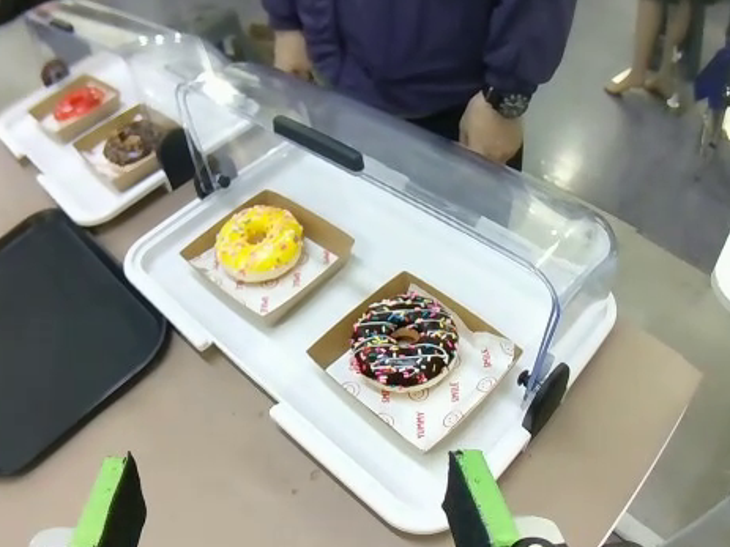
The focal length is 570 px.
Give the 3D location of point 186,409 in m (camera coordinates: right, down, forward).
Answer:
(-0.164, 0.125, 0.498)

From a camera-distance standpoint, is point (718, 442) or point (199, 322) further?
point (718, 442)

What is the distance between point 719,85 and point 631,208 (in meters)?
0.660

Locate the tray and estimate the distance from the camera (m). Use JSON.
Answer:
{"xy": [32, 331], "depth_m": 0.570}

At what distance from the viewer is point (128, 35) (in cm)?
63.1

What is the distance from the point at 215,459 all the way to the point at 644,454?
37.4 cm

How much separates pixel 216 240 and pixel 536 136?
1.875 meters

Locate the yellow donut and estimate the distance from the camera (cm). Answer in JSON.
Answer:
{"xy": [260, 241], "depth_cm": 58.5}

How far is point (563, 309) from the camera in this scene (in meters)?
0.345

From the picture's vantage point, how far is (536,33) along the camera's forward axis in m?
0.641

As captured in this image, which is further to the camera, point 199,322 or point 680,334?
point 680,334

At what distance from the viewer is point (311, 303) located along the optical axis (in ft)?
1.842

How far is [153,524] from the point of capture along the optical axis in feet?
1.393

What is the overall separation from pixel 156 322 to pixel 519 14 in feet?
1.808

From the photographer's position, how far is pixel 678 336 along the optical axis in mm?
1510

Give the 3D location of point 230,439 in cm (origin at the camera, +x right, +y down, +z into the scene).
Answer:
(-11.7, 14.5, 47.5)

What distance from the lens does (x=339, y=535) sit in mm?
415

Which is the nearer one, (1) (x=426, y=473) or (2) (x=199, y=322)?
(1) (x=426, y=473)

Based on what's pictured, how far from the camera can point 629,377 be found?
0.487 metres
